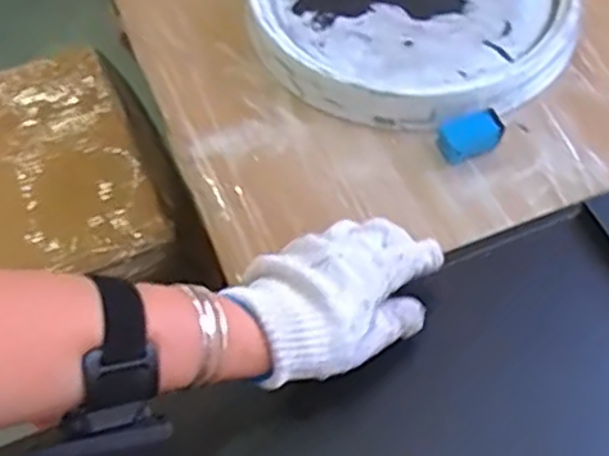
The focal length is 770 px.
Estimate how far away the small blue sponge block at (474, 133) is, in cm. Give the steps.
Opposite edges: (438, 147), (503, 123)
Real span ≈ 5.6 cm
Apparent span = √((503 - 438)² + (147 - 123)²) = 69 px
Depth = focal length × real span / apparent span = 770 × 5.6 / 69 = 62.5 cm
